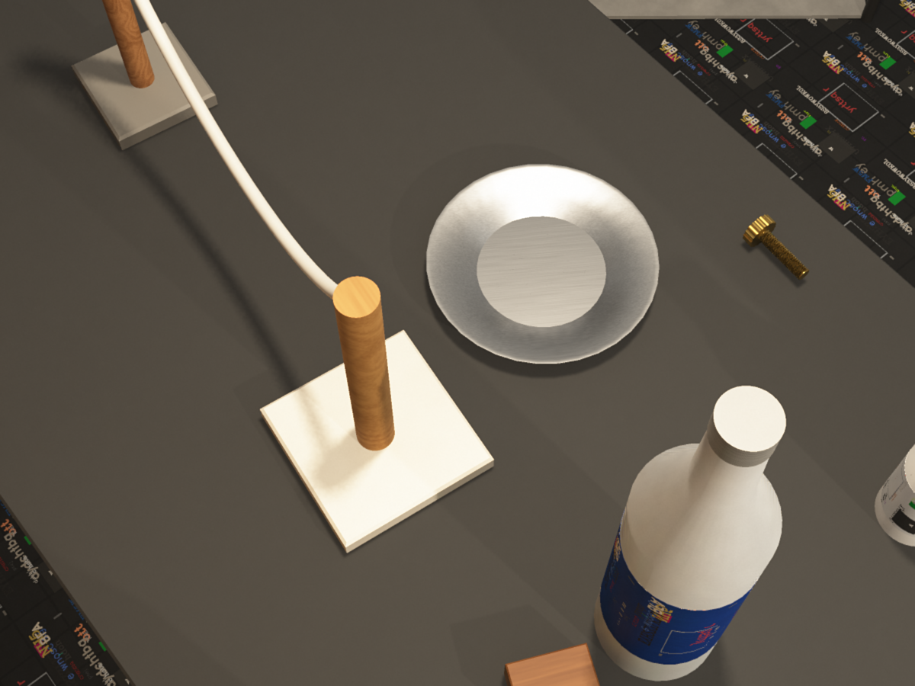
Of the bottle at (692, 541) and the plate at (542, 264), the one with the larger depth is the plate.
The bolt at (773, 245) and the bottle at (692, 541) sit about 14.3 inches from each other.
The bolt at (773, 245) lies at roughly 36.6 inches from the camera.
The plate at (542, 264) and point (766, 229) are 6.2 inches apart.
